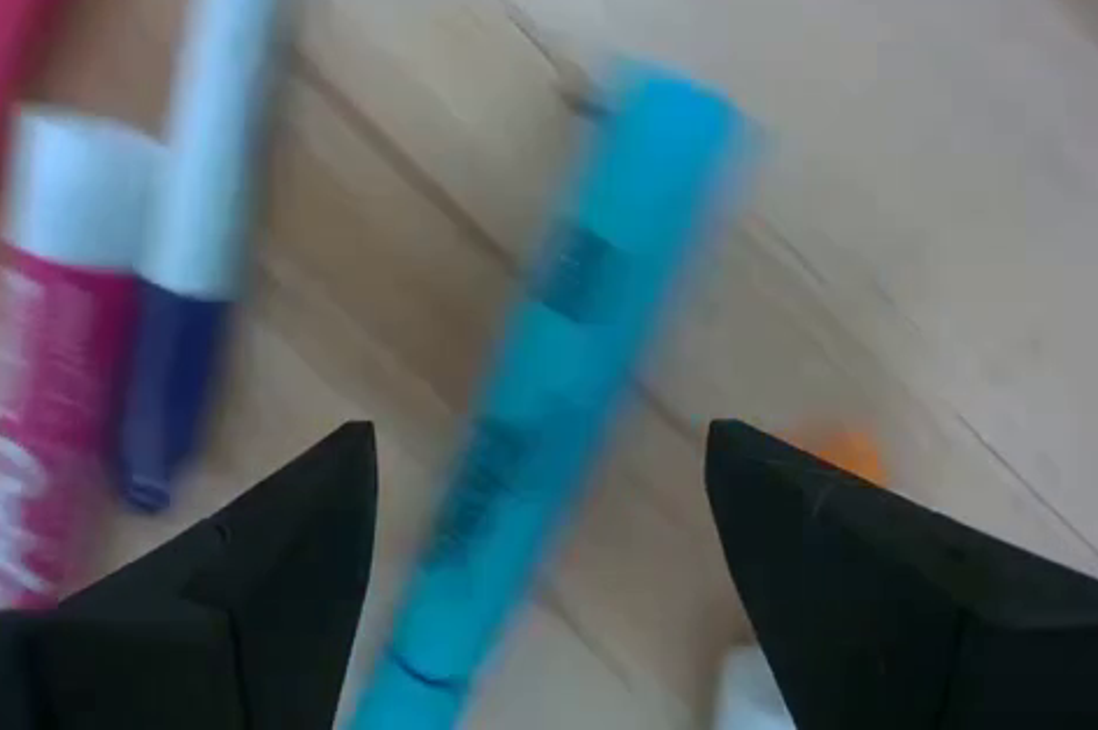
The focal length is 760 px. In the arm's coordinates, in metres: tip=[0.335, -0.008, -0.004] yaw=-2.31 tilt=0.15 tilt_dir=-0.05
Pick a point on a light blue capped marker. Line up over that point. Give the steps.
Light blue capped marker: at (564, 359)
Where the gripper would land: (542, 442)
Offset right in the image ≈ 0.003 m
Offset up in the image ≈ 0.013 m
Image right, in the arm's axes = (cos(yaw), sin(yaw)) = (cos(-2.31), sin(-2.31)) = (-0.674, -0.739)
Image up, in the arm's axes = (-sin(yaw), cos(yaw)) = (0.739, -0.674)
Move = offset right × image right + offset up × image up = 0.003 × (-0.674, -0.739) + 0.013 × (0.739, -0.674) = (0.008, -0.011) m
Target = tip + move = (0.335, -0.008) + (0.008, -0.011) = (0.343, -0.019) m
Distance to move = √(0.008² + (-0.011)²) = 0.014 m
Lined up already (within 0.02 m)? 0.014 < 0.02, so yes
